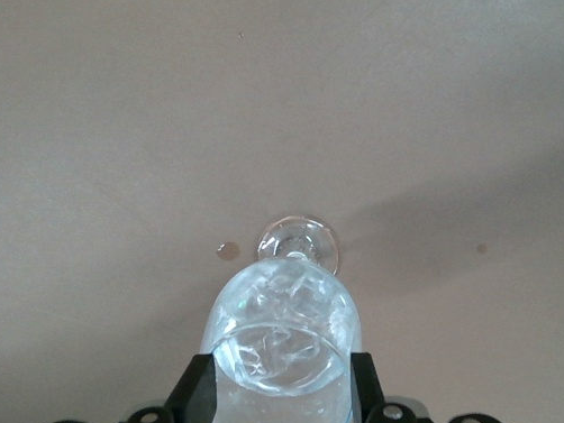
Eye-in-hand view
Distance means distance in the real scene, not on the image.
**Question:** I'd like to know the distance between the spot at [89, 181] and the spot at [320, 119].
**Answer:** roughly 196 millimetres

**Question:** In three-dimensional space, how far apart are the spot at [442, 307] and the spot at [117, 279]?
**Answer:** roughly 279 millimetres

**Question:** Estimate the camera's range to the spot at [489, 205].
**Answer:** roughly 340 millimetres

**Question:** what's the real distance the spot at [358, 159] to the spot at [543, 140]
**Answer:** roughly 145 millimetres

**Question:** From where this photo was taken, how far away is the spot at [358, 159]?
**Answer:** roughly 344 millimetres

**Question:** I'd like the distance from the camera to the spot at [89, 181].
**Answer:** roughly 368 millimetres

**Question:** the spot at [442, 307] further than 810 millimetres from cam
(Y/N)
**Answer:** N

